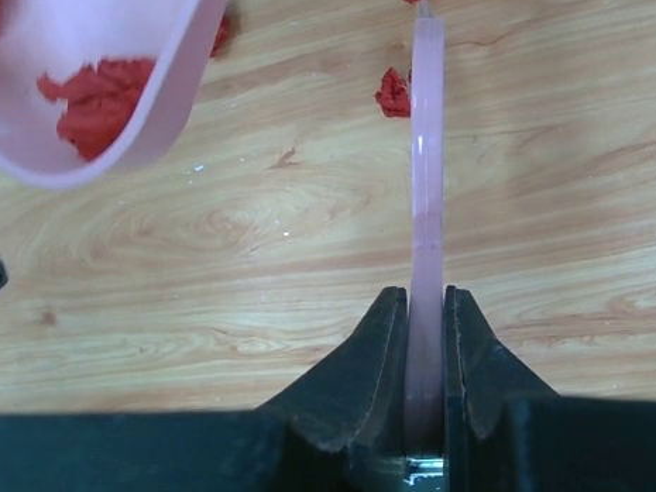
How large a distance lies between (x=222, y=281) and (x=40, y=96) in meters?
0.265

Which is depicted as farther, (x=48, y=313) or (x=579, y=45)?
(x=48, y=313)

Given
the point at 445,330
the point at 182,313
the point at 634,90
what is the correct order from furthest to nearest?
1. the point at 182,313
2. the point at 634,90
3. the point at 445,330

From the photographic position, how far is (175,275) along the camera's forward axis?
487mm

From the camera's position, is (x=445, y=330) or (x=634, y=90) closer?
(x=445, y=330)

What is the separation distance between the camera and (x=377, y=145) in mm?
404

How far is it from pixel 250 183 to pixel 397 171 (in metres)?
0.115

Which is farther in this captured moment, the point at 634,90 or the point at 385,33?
the point at 385,33

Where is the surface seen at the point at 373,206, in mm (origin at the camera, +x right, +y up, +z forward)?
(32, 27, 407)

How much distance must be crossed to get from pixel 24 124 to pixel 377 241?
0.795 feet

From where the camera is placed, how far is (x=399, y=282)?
0.401 m

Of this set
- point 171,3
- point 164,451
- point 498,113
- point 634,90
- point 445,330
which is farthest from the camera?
point 498,113

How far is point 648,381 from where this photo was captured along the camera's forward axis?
33.0 centimetres

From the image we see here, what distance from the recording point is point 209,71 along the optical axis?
0.465 meters

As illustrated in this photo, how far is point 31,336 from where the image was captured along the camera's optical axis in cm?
56.1

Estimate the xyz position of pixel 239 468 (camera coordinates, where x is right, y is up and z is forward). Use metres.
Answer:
(-0.005, -0.014, 0.038)

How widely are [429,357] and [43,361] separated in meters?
0.517

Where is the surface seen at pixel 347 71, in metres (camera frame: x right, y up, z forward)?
(0.015, 0.119, 0.412)

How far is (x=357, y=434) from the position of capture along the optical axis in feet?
0.221

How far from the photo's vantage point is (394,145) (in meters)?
0.398

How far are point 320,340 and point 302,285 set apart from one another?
4.1 cm

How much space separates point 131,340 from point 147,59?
14.14 inches

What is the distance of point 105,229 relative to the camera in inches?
20.39
